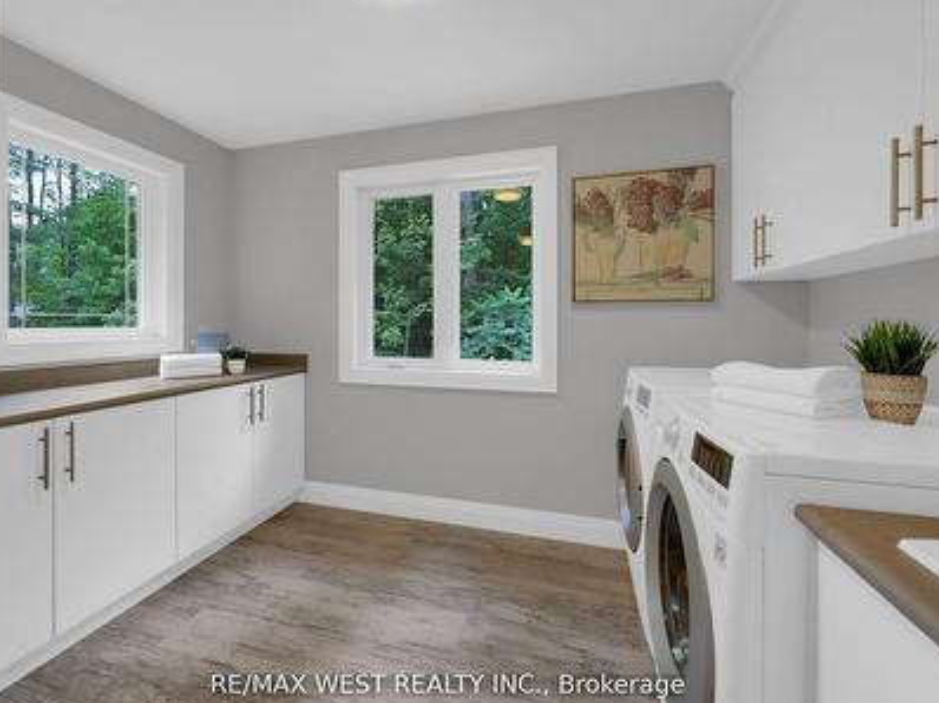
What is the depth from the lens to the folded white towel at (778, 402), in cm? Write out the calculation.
Edges: (712, 398), (862, 408)
Real size across the view ≈ 35.4 cm
Apparent size = √((862 − 712)² + (408 − 398)²) = 150 px
Focal length ≈ 460 px
Depth = focal length × real size ÷ apparent size = 460 × 35.4 ÷ 150 = 108.6 cm
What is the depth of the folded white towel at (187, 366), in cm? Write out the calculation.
Edges: (158, 367), (223, 364)
Real size across the view ≈ 34.5 cm
Apparent size = √((223 − 158)² + (367 − 364)²) = 65 px
Depth = focal length × real size ÷ apparent size = 460 × 34.5 ÷ 65 = 244.2 cm
